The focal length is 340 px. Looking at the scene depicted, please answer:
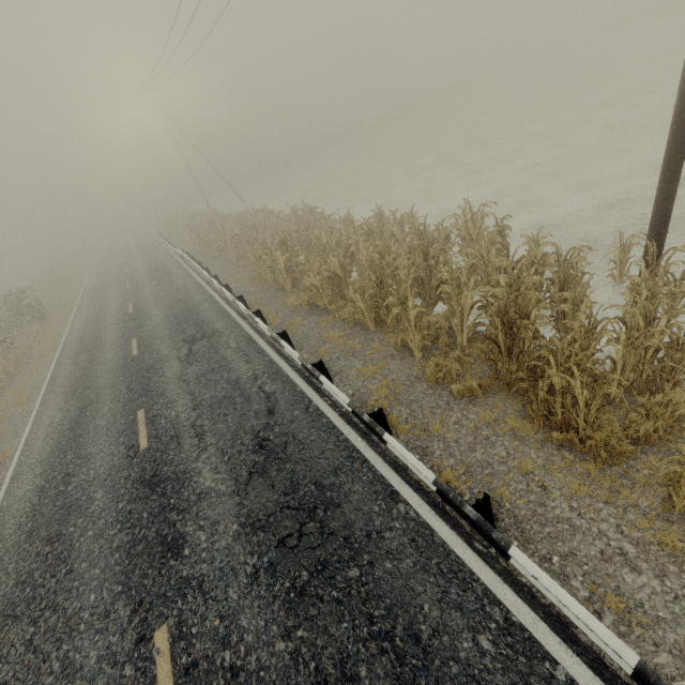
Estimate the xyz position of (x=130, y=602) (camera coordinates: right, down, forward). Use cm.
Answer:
(-307, 375, 495)

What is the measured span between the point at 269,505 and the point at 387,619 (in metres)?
2.41

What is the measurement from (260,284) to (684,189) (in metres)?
14.6

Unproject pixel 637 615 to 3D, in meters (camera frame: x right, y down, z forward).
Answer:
(2.84, 2.64, 3.30)

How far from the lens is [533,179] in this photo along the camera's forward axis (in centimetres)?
1551

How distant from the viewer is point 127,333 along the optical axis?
14.6 metres

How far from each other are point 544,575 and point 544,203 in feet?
44.6

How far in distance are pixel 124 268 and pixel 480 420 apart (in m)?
31.1

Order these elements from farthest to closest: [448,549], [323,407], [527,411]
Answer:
1. [323,407]
2. [527,411]
3. [448,549]

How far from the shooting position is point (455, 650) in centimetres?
346

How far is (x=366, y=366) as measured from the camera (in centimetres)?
789

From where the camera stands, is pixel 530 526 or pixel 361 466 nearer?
pixel 530 526

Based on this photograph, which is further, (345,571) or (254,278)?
(254,278)

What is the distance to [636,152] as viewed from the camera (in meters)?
14.1

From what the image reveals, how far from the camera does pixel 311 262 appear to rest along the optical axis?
1056 cm

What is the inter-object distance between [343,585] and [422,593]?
3.17 ft

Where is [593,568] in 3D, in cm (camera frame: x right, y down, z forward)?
(276, 249, 377)

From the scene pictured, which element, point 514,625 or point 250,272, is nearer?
point 514,625

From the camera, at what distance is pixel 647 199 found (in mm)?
10633

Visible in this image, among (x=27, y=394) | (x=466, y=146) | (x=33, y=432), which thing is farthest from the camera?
(x=466, y=146)
